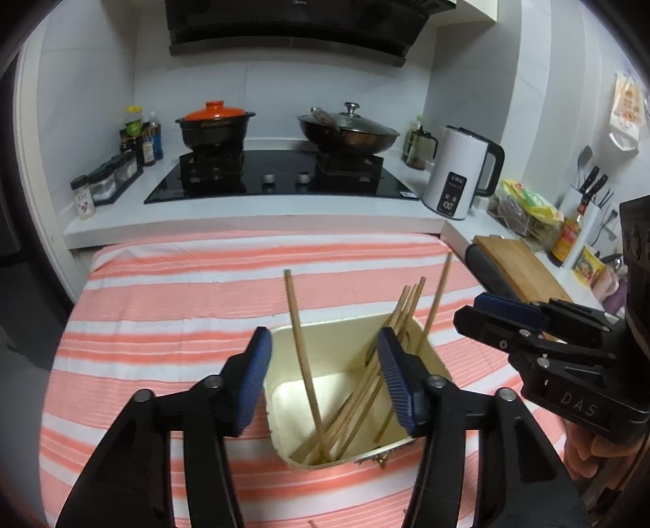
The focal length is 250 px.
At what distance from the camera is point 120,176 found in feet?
1.77

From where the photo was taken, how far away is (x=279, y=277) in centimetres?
44.9

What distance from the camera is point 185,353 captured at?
0.30 m

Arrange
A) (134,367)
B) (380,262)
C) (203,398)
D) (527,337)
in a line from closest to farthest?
(203,398)
(527,337)
(134,367)
(380,262)

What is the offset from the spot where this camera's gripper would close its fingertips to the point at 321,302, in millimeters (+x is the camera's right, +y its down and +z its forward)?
(-2, 22, 285)

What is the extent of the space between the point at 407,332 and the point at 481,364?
0.22 m

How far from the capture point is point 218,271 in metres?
0.44

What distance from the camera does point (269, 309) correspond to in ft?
1.27

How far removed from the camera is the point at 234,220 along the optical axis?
1.638 ft

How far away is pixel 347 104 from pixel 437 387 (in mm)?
830

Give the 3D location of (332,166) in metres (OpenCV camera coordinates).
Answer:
(0.030, -0.325, 0.749)

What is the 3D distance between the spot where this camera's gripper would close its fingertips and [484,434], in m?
0.09

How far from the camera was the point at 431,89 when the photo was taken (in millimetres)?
850

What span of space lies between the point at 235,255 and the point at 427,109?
1070 mm

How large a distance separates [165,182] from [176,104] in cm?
47.3

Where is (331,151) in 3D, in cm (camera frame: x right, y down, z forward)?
(2.7, -35.4, 70.2)

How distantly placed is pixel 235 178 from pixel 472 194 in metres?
0.67

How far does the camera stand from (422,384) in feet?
0.28

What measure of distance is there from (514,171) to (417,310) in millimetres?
718

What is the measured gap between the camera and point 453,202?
596mm

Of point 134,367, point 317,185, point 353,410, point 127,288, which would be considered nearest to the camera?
point 353,410

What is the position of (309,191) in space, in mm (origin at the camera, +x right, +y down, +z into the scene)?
(-34, -198, 626)

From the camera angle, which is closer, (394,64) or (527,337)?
(527,337)

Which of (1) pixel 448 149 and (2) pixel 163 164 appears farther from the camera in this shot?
(2) pixel 163 164

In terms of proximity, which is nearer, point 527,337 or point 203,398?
point 203,398

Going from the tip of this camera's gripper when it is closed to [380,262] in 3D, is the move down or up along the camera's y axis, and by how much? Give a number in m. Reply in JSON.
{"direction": "up", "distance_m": 0.047}

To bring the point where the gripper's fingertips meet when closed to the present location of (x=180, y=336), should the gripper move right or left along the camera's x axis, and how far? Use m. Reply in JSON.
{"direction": "left", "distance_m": 0.212}
